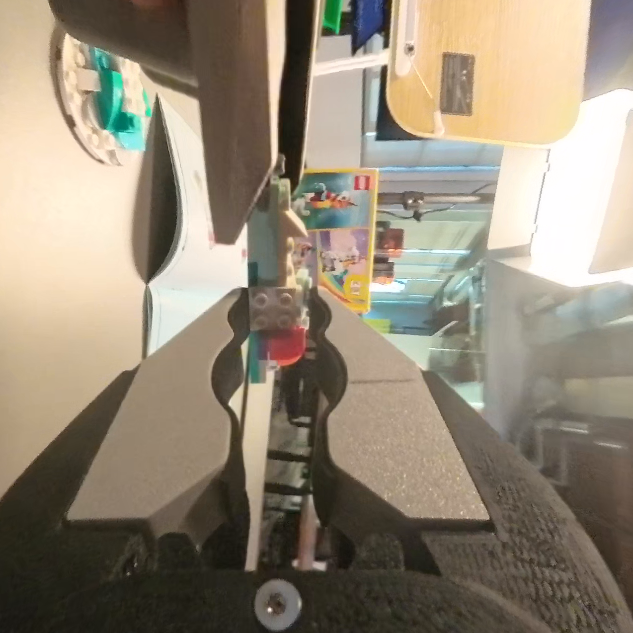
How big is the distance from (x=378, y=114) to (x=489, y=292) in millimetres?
3688

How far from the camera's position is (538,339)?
454.9 centimetres

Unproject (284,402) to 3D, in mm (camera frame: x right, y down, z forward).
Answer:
(-265, 663, 3034)

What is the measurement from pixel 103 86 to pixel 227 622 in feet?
0.695

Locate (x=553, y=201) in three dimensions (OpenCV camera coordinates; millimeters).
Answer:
(395, -193, 727)

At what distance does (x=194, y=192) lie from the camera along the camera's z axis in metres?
0.258

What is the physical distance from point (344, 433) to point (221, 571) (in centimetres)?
3.5

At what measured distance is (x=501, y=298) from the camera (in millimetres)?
5168

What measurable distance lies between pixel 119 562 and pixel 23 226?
0.479 ft

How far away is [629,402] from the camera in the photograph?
10.316ft

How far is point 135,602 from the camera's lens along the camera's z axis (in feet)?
0.155

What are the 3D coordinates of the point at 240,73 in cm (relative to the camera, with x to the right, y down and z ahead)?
(-1.7, -5.3, 8.8)

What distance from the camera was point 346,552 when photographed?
2.729m

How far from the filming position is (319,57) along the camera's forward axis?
354.6 cm

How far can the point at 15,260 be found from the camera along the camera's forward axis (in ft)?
0.477

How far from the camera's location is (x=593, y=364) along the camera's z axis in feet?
12.090
